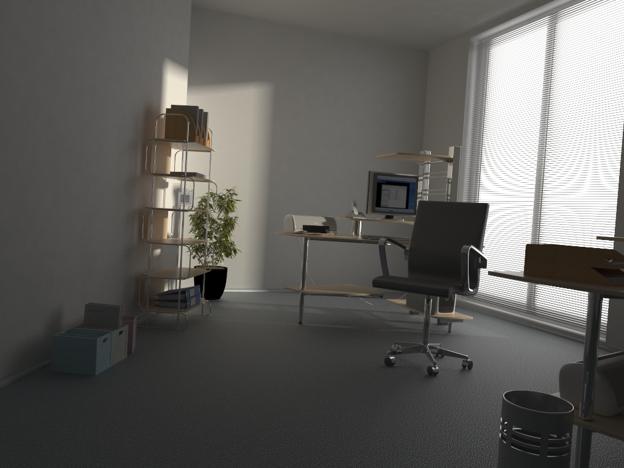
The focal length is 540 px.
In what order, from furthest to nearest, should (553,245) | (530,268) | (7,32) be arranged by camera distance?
(7,32) → (553,245) → (530,268)

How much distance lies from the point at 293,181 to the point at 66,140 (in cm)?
333

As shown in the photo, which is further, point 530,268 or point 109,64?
point 109,64

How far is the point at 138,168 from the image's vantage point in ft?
13.1

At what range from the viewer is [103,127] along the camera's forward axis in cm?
342

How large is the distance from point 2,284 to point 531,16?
5.03 m

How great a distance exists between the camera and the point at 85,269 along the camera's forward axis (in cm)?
331

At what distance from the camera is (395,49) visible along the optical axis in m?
6.50

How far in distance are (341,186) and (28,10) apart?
4.14 metres

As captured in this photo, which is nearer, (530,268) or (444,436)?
(530,268)

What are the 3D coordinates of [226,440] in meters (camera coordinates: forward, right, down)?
(2.13, -0.34, 0.81)

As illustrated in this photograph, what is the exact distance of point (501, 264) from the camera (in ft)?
18.3

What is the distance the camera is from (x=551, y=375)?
11.0ft

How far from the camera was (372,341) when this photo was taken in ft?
13.0

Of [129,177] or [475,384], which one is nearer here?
[475,384]

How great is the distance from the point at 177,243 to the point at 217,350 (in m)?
0.91

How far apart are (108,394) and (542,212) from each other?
4125mm

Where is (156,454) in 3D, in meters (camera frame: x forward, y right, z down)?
(1.97, -0.57, 0.80)

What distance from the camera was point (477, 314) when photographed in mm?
5422

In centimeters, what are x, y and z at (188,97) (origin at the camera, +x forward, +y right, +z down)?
(567, -130, -143)

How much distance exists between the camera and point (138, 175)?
3.99 metres

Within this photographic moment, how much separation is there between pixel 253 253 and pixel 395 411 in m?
3.67

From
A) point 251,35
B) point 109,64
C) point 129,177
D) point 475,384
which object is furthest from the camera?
point 251,35
